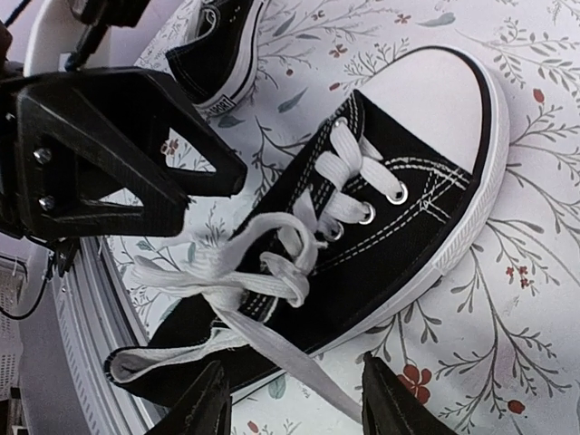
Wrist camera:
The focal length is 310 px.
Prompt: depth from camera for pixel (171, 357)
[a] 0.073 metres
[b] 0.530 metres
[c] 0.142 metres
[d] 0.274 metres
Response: c

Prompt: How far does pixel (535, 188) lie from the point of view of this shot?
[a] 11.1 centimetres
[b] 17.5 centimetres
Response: a

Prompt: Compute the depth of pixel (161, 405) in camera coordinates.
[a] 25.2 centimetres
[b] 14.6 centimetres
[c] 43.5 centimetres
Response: b

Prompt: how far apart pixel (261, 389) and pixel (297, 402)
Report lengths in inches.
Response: 0.9 inches

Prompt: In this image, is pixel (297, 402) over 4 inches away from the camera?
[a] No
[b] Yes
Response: b

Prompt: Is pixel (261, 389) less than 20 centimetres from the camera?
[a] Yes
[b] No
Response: a

